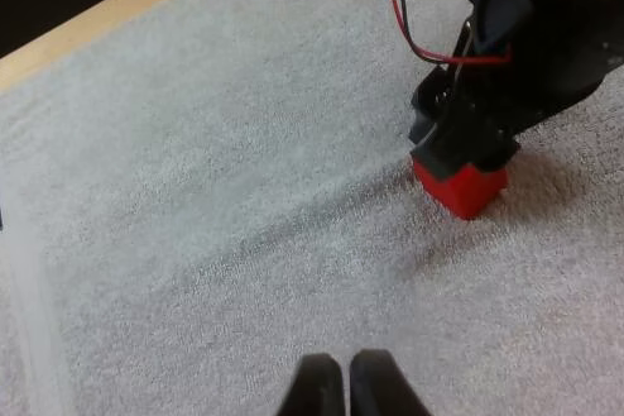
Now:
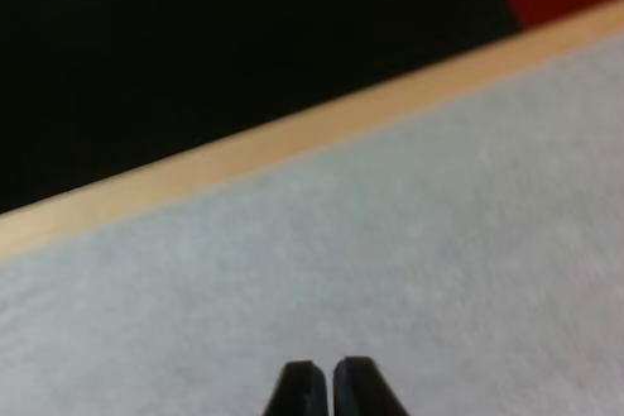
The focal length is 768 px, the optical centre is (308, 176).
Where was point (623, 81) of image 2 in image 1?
out of view
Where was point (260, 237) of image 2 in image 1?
[209, 24]
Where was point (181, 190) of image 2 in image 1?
[140, 6]
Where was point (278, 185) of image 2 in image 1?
out of view
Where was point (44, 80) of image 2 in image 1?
out of view
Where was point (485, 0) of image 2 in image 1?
out of view
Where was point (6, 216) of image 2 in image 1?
[3, 58]
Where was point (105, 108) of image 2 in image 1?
out of view
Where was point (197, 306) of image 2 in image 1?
[165, 84]
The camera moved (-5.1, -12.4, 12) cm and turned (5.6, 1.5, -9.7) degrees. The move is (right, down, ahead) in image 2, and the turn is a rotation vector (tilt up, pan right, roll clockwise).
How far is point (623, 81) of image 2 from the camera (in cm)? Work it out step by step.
Same point in image 1: out of view, so can't triangulate
Estimated depth ≈ 57.6 cm
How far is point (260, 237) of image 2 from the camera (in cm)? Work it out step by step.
Same point in image 1: (209, 24)
Lens distortion: small
With the camera's turn undone = (209, 24) rotated by (-5.6, -1.5, 9.7) degrees = (211, 84)
Shift in y = 84 - 237 = -153 px
Pixels from centre = 84 - 176 = -92 px
Depth = (focal length · move down - pixels from centre · move ahead) / shift = (768 · (-12.4) - (-92) · 12) / (-153) = (-9523.2 - (-1104)) / (-153) = -8419.2 / (-153) = 55.0 cm
